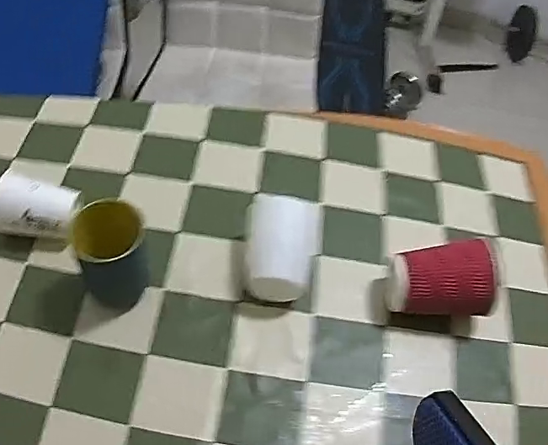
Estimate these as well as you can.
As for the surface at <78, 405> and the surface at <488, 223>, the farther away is the surface at <488, 223>.
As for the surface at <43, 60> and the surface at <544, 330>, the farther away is the surface at <43, 60>.
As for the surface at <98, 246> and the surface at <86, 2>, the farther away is the surface at <86, 2>.
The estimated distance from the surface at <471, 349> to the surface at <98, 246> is 409 mm.
